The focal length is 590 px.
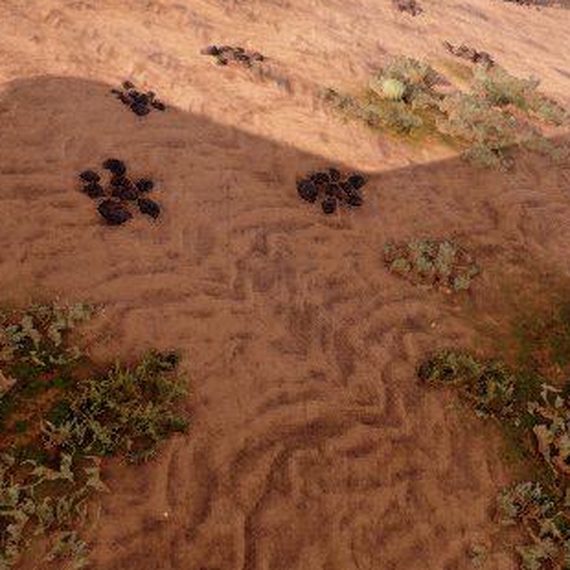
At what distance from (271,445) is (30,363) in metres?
1.45

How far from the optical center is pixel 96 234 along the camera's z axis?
14.6 ft

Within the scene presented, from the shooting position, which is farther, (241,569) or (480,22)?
(480,22)

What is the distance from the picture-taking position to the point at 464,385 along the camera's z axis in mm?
4152

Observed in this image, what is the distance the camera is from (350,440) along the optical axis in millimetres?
3684

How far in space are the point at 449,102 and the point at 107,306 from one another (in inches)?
225

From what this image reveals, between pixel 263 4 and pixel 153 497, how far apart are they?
7865mm

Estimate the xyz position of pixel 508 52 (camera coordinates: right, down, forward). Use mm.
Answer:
(4122, -4292, 10125)

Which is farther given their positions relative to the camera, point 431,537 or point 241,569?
point 431,537

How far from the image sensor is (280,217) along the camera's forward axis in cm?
509

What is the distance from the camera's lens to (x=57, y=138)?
519 centimetres

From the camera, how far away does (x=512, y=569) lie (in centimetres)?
320

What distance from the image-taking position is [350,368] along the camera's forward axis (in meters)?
4.13

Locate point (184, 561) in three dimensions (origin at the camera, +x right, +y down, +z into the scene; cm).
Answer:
(-46, 131, 300)

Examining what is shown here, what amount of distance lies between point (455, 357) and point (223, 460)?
1.81 meters

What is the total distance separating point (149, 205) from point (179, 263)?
2.07 ft

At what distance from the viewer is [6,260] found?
4.12 metres

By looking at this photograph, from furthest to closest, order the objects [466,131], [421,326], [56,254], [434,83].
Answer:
[434,83]
[466,131]
[421,326]
[56,254]

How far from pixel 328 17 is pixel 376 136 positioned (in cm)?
365

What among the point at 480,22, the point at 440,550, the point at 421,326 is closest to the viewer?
the point at 440,550

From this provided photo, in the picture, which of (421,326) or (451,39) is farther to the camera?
(451,39)

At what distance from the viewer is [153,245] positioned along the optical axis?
4491 millimetres

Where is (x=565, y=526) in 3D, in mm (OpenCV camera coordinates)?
(1739, 1479, 3549)
